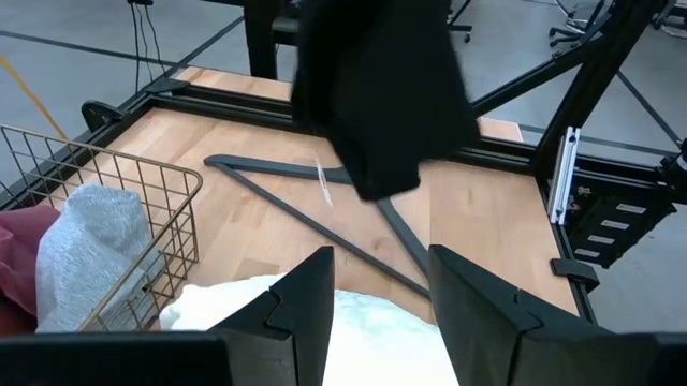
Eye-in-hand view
<question>Which one, the grey cloth at (x=97, y=239) or the maroon cloth at (x=25, y=223), is farther from the gripper's fingertips?</question>
<answer>the maroon cloth</answer>
<question>If the robot picked up the white cloth at (x=388, y=350) and carried it over to the maroon cloth at (x=25, y=223), would it move up or down in the image?</question>
<answer>up</answer>
<question>With the white cloth at (x=388, y=350) as reference, answer right or left: where is the grey cloth at (x=97, y=239) in the image?</question>
<answer>left</answer>
<question>fingertips past the white cloth at (x=388, y=350) after moving the gripper 7 inches forward? Yes or no?</question>
<answer>yes</answer>
